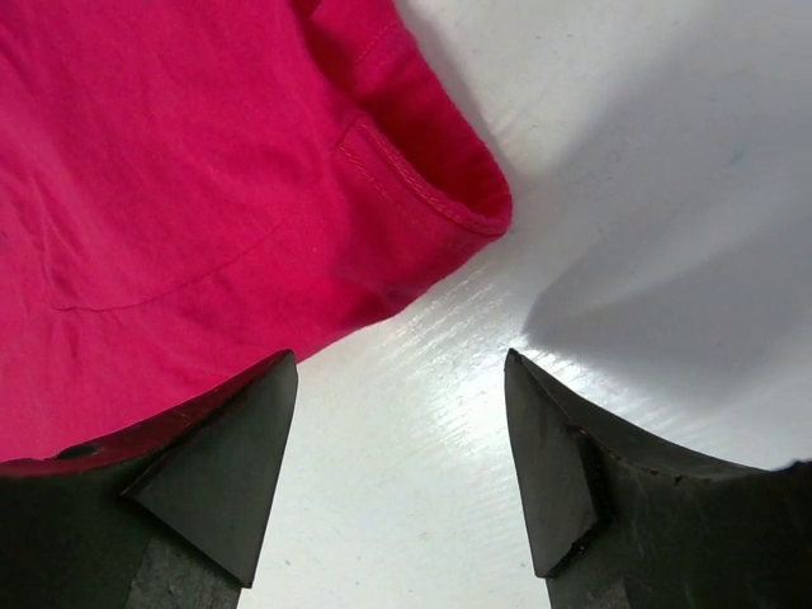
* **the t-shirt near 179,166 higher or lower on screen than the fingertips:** higher
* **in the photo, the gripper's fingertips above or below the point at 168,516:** above
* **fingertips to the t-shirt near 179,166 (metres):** 0.118
